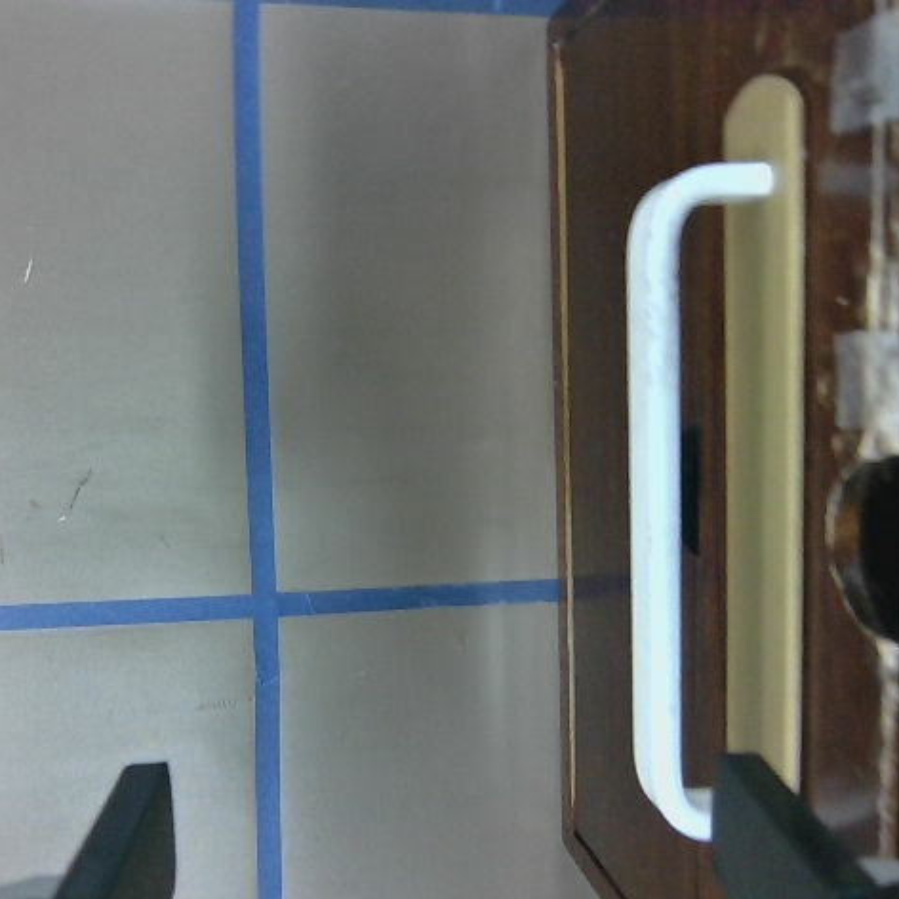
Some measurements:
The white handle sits 0.148 m from the gripper's fingertips.
